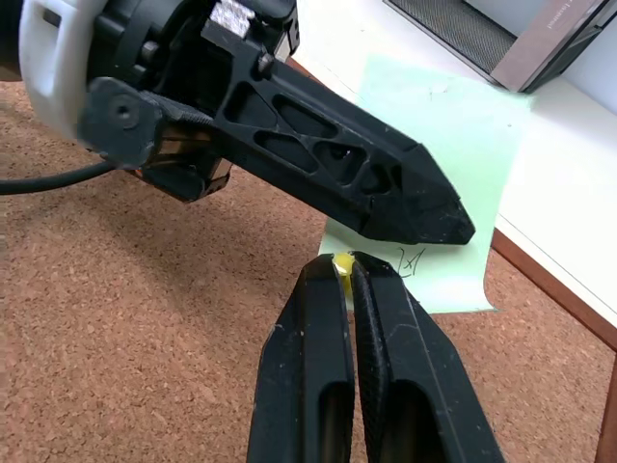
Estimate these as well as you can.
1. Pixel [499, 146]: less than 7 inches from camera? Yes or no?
Yes.
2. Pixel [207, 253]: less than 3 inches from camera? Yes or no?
No.
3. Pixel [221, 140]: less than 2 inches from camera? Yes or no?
No.
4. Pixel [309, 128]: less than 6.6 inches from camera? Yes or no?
Yes.
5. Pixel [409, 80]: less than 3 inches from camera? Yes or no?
No.
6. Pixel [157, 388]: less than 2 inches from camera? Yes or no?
No.
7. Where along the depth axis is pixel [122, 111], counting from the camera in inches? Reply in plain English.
3.0 inches or so.
